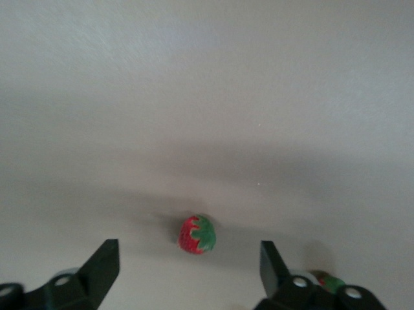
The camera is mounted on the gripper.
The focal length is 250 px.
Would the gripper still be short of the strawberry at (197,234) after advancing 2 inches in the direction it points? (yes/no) no
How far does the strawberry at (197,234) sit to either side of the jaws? 0.1 inches to the right
